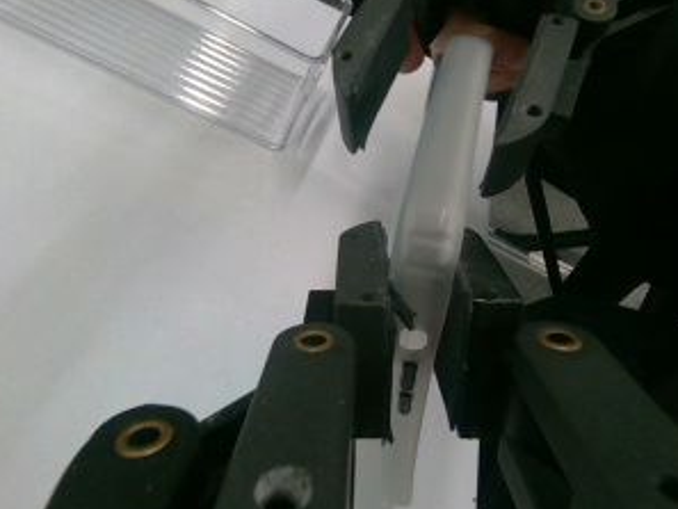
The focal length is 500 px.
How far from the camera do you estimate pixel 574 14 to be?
0.119 m

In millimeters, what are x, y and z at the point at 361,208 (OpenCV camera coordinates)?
(16, -31, 334)

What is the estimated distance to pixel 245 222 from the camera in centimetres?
29.0

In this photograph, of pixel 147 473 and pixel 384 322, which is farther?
pixel 384 322

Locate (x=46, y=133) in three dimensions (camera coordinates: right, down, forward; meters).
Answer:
(-0.159, -0.066, 0.273)

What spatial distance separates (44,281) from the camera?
0.227 metres

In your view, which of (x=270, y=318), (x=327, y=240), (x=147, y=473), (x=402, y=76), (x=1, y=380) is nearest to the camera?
(x=147, y=473)

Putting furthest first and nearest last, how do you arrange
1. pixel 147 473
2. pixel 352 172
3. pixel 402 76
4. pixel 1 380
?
pixel 402 76 > pixel 352 172 > pixel 1 380 > pixel 147 473

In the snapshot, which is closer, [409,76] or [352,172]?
[352,172]

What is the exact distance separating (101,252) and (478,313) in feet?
0.716

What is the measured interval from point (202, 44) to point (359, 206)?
170mm

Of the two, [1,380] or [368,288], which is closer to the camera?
[368,288]

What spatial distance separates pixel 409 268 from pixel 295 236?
0.711 feet

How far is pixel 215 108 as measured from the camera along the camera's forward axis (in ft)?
1.097

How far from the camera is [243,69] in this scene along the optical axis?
368mm

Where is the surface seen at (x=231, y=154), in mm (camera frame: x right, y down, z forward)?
(-68, -64, 317)

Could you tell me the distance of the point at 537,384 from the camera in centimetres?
6.4

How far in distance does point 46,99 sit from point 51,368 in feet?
0.539

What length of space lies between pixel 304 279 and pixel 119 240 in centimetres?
9.8

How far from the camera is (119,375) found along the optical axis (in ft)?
0.707

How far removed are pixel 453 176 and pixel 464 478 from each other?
0.207m

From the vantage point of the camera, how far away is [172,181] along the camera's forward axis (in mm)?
287

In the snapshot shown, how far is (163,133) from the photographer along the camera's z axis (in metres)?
0.305
